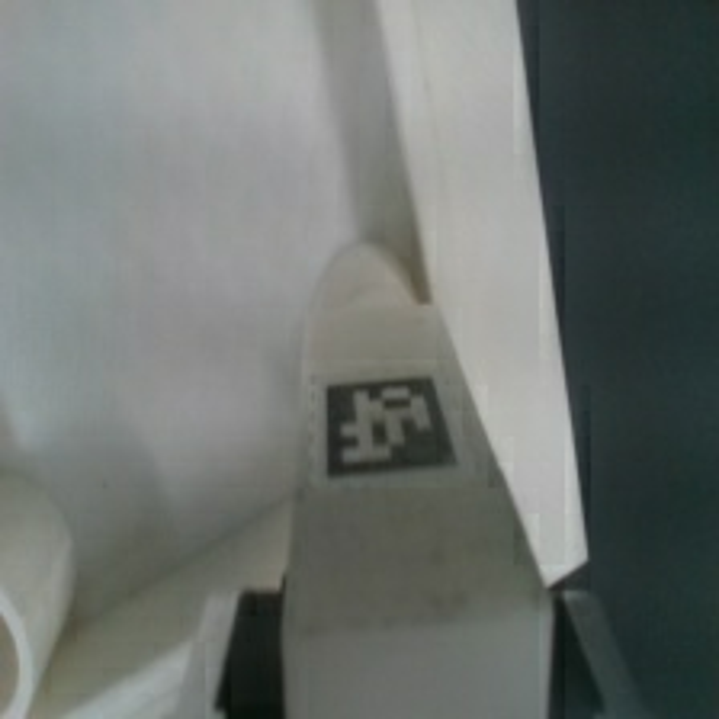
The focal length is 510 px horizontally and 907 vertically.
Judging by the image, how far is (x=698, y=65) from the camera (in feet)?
0.458

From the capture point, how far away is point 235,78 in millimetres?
133

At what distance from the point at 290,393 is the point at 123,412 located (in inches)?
1.93

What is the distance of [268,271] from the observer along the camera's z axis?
0.143 metres

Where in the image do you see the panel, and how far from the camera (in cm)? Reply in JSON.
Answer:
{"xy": [162, 290], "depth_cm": 14.3}

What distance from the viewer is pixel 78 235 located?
0.457 feet

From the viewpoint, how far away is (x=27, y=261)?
0.460ft

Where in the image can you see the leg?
(386,450)

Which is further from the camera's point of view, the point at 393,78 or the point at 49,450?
the point at 49,450

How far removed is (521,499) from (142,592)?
0.381 ft

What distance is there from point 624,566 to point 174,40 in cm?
16.5

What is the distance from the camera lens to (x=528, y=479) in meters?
0.130

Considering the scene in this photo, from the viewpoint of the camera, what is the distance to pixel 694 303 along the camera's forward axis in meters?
0.154

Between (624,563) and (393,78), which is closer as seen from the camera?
(393,78)

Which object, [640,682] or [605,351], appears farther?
[640,682]

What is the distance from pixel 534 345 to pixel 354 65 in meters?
0.061

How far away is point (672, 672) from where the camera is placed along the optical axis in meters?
0.181

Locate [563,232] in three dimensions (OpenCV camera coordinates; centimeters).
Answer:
(5.8, -2.0, 14.7)

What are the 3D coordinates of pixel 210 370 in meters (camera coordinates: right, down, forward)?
(-0.045, 0.003, 0.149)
